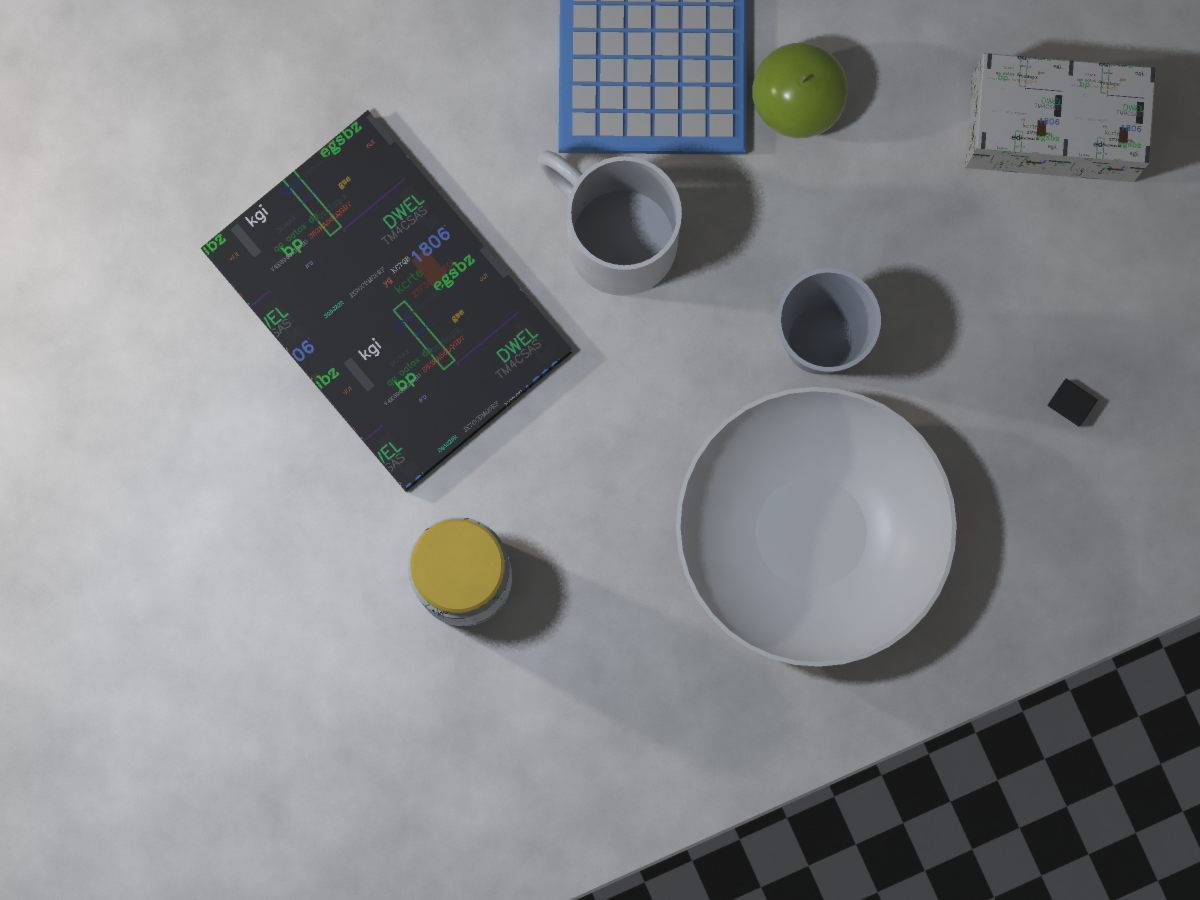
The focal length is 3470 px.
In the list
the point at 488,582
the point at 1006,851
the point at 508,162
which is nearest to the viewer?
the point at 488,582

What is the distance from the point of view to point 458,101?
242.2 centimetres

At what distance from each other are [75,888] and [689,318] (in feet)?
1.881

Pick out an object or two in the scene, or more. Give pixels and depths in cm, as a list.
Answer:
- cup [828, 320]: 240.1 cm
- block [1072, 402]: 238.6 cm

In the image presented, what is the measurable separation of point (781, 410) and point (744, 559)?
10.6 centimetres

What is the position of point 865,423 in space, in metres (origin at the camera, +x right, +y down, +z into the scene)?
(0.181, -0.018, 2.367)

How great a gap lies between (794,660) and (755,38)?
44.1 centimetres

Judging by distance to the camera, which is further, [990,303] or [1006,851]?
[1006,851]

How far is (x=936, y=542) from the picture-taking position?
7.726 ft

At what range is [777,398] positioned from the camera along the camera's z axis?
2.346m

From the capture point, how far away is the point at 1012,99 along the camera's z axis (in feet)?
7.710

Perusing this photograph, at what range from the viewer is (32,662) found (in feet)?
7.802

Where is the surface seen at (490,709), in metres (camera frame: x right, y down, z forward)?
(-0.075, 0.177, 2.375)

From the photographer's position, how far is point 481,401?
7.813 ft

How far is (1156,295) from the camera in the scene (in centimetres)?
240.8

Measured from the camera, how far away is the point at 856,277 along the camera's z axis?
7.594ft

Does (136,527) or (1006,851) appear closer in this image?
(136,527)

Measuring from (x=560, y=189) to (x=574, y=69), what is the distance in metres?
0.088
